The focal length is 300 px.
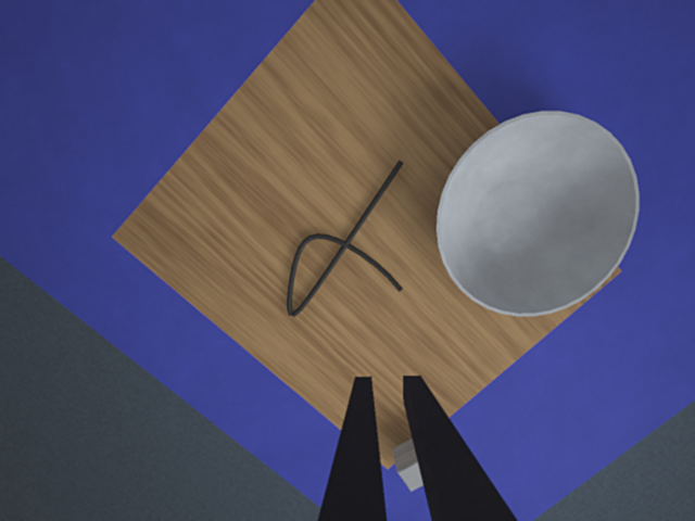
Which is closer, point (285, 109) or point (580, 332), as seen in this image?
point (285, 109)

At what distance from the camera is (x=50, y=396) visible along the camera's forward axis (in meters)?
1.153

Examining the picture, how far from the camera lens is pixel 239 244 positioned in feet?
1.037

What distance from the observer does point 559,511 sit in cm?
132.0

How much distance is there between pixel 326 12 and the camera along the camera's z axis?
275 mm

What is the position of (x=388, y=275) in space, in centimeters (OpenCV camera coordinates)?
(4.3, 1.5, 32.0)

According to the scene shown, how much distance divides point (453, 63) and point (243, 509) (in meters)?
1.670

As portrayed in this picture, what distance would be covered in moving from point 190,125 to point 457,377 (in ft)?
1.278

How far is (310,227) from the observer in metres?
0.314

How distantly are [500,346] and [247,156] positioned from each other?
341mm

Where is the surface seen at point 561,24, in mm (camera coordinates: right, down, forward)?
(199, -219, 282)

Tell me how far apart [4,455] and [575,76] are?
6.704ft

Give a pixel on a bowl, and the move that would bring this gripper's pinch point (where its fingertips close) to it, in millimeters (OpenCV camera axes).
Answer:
(538, 213), offset (182, -92, 208)

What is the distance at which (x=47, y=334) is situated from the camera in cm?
110.3

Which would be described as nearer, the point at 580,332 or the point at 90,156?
the point at 90,156

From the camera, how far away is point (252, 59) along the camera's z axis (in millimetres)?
282

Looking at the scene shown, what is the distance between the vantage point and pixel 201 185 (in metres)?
0.303

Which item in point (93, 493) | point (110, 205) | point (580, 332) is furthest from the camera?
point (93, 493)
